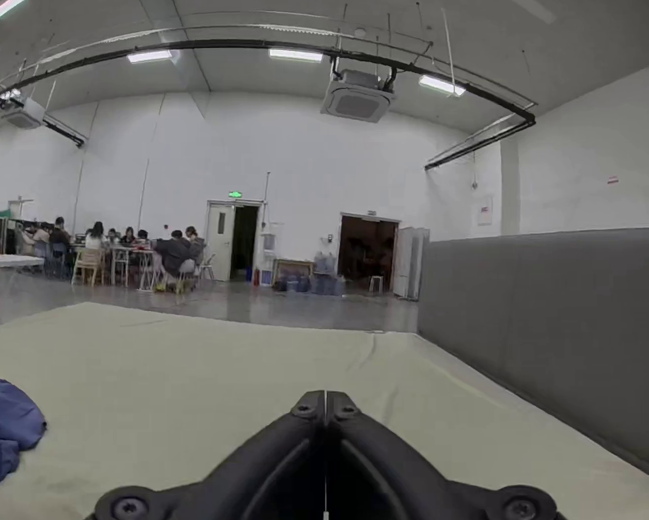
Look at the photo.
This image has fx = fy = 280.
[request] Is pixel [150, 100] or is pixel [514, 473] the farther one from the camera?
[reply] Pixel [150, 100].
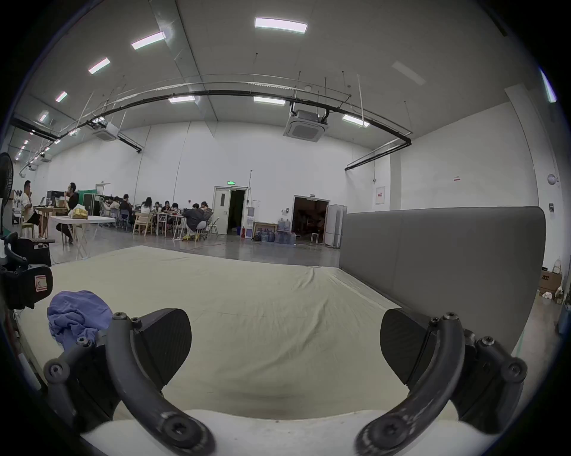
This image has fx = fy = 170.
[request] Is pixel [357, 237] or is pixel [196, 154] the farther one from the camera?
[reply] Pixel [196, 154].
